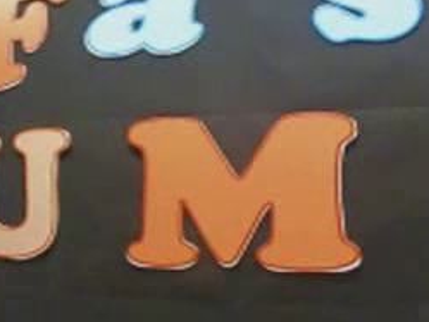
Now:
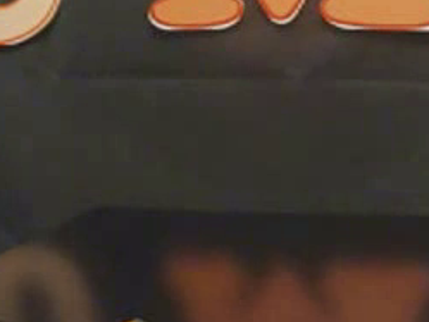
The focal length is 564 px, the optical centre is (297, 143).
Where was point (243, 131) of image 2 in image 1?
out of view
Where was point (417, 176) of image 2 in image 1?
out of view
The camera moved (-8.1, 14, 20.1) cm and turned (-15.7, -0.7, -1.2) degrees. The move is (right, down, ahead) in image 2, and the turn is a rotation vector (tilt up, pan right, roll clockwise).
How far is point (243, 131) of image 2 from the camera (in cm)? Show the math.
In image 1: out of view, so can't triangulate
Estimated depth ≈ 73.6 cm
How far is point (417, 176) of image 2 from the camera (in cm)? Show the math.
In image 1: out of view, so can't triangulate
Estimated depth ≈ 70.4 cm
